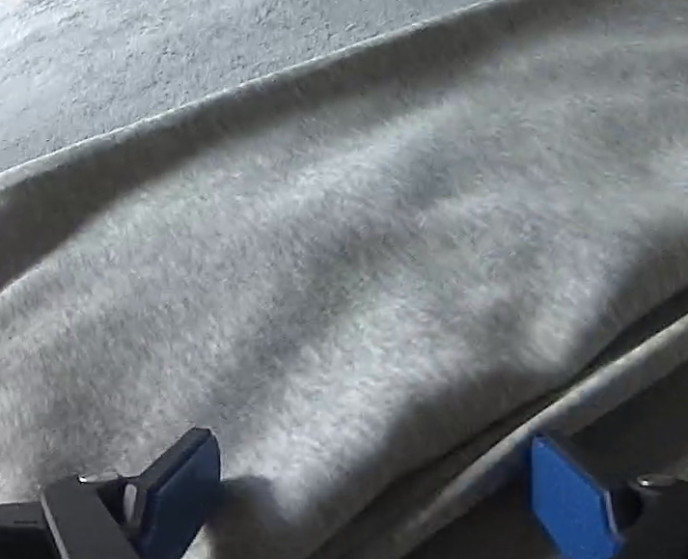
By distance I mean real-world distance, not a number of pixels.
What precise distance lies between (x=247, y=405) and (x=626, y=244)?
0.11 metres

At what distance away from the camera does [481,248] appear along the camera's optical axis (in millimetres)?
197

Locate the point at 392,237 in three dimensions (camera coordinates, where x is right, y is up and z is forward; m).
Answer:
(0.014, 0.012, 0.211)

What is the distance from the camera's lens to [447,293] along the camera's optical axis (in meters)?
0.18

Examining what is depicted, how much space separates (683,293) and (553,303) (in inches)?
1.73

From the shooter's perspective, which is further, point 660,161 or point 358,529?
point 660,161

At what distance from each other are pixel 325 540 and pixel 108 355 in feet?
0.26

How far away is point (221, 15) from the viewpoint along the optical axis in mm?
420

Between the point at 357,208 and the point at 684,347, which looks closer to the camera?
the point at 684,347

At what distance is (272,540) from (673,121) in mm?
213

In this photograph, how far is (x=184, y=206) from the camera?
237 millimetres

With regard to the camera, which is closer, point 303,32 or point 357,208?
point 357,208

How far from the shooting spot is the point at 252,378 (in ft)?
0.56

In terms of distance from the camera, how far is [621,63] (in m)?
0.29

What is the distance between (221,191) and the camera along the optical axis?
0.24m

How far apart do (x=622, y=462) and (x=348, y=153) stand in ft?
0.48

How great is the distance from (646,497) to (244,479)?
8.1 centimetres

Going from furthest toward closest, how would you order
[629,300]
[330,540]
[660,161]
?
[660,161]
[629,300]
[330,540]

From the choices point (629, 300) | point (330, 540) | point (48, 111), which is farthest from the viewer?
point (48, 111)

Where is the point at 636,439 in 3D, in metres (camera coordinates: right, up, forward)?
(0.070, -0.039, 0.161)

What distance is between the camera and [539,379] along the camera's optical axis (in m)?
0.16

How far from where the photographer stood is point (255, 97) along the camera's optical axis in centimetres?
28.3

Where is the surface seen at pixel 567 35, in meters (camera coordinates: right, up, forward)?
(0.105, 0.115, 0.316)
